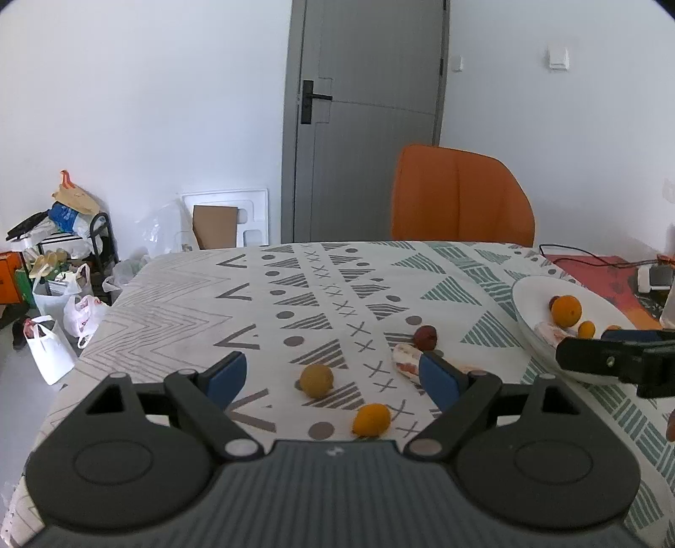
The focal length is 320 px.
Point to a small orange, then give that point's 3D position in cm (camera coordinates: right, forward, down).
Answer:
[371, 420], at (2.5, 19.9, 9.4)

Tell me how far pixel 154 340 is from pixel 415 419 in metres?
0.247

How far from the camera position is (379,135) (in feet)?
5.096

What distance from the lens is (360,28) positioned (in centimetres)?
123.3

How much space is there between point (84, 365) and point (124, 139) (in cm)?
155.9

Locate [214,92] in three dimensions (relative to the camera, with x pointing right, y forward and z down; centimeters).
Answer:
(-59.4, 126.2, -93.8)

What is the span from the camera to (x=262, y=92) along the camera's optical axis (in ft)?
4.332

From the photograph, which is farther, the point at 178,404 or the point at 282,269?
the point at 282,269

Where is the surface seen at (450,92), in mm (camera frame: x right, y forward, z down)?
(645, 1431, -1058)

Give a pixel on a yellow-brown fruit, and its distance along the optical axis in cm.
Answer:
[317,380], 22.8 cm

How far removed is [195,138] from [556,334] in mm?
1629

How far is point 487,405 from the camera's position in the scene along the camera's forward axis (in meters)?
0.075

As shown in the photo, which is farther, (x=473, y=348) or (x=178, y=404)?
(x=473, y=348)

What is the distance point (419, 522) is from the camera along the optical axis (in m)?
0.039

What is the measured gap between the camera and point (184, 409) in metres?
0.071

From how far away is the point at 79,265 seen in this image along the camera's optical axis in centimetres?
119.0

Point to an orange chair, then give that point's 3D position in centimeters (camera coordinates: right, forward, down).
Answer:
(460, 202), at (34.6, 80.0, -21.8)

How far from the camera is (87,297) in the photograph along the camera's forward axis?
1.086 meters

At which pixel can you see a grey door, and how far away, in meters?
[363,118], 1.491 meters

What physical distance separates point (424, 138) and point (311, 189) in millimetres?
714

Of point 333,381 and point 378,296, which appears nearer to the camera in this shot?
point 333,381
